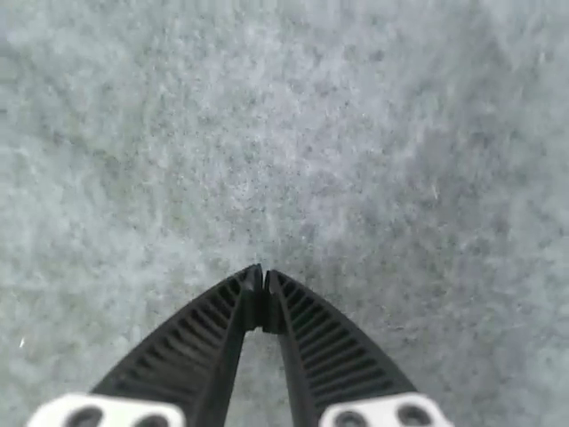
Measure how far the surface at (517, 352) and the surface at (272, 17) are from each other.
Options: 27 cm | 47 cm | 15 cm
15 cm
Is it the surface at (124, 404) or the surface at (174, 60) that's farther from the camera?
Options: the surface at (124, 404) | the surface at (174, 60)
the surface at (174, 60)
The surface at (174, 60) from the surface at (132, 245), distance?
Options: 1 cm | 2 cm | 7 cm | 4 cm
7 cm
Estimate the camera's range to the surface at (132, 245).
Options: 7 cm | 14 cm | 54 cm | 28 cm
14 cm
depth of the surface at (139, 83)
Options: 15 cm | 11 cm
15 cm
